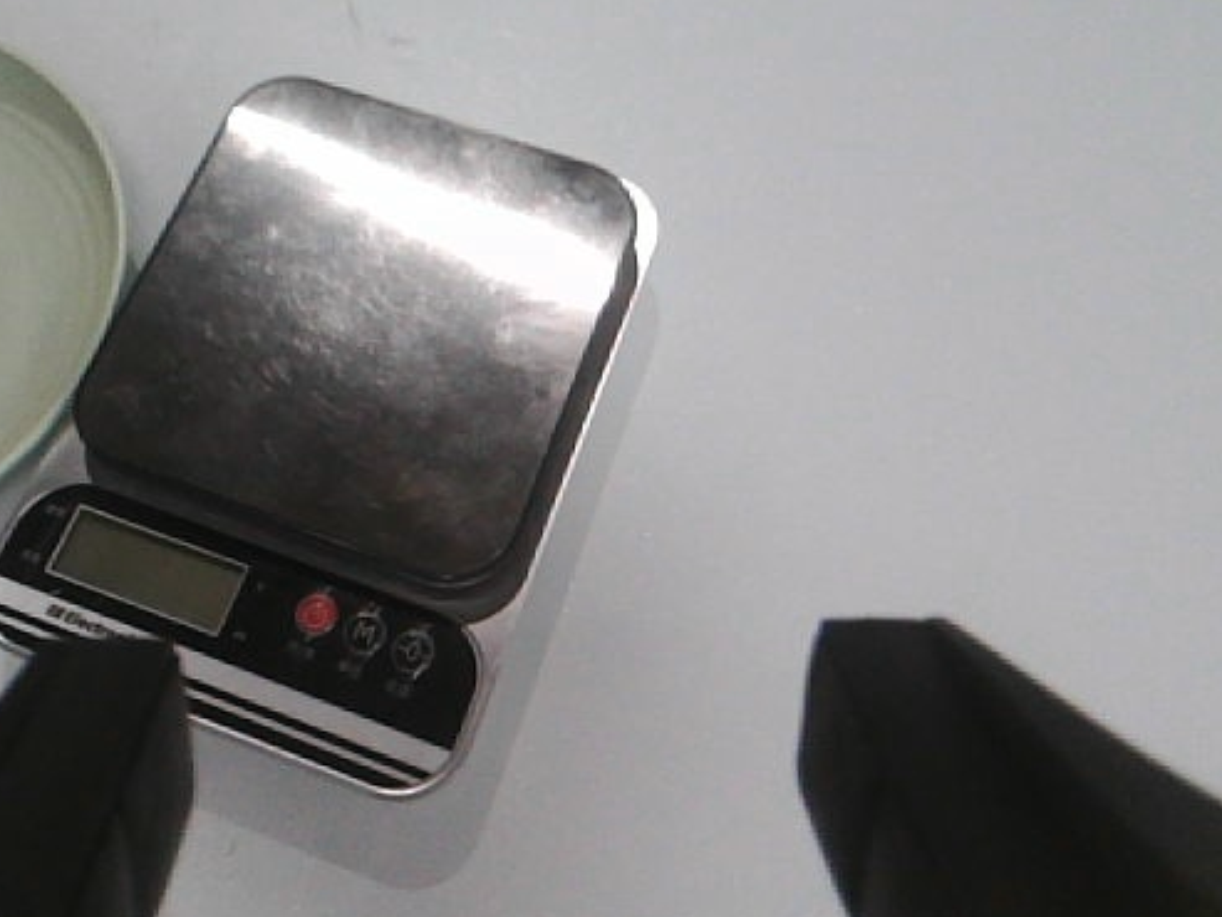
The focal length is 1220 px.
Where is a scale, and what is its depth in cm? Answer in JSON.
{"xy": [303, 477], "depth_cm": 34.3}
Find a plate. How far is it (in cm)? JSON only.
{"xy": [11, 209], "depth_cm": 42.1}
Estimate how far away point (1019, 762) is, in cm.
9.4
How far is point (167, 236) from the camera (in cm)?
37.7
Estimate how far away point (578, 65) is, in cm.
45.5
